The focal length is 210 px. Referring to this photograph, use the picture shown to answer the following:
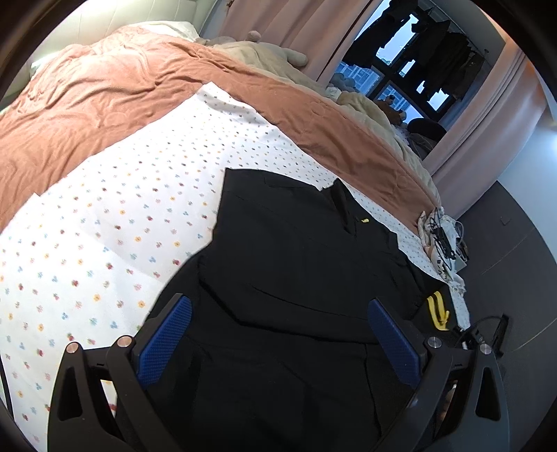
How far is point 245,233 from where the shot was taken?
10.40 inches

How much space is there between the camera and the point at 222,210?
274 mm

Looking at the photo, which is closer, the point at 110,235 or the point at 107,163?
the point at 110,235

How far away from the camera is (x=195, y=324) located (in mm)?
173

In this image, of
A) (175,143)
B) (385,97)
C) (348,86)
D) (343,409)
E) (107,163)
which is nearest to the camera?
(343,409)

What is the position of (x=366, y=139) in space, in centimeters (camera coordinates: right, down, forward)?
(28.2, -30.4, 58.7)

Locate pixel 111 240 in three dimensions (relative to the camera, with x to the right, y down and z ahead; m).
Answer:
(-0.174, 0.005, 0.178)

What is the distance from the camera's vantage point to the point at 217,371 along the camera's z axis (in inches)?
6.04

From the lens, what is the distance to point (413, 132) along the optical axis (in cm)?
149.3

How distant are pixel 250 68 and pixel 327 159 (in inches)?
14.97

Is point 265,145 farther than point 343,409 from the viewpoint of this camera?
Yes

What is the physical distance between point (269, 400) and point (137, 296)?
0.155 m

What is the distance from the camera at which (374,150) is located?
1.964ft

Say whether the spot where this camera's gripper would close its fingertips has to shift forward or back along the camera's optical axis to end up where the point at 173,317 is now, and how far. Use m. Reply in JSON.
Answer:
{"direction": "back", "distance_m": 0.043}

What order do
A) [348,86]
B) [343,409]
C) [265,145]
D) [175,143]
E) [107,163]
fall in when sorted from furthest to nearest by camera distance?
[348,86], [265,145], [175,143], [107,163], [343,409]

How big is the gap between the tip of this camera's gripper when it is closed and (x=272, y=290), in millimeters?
106

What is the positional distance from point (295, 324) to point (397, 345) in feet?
0.526

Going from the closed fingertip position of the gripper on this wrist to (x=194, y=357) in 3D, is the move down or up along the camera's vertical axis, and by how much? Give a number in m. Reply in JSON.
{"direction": "down", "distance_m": 0.069}

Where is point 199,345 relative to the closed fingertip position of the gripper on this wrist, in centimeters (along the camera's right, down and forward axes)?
(-6.7, 6.1, 3.2)

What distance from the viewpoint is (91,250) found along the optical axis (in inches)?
6.21

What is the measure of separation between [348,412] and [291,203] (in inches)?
12.51

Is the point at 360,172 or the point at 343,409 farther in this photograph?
the point at 360,172

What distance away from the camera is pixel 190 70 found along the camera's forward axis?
39.6 cm

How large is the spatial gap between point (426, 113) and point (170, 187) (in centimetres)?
248.2

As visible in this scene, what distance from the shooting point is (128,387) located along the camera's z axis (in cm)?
4.2

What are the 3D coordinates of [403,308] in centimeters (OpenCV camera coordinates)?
(24.8, 14.2, 35.1)

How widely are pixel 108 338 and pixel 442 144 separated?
1.736 meters
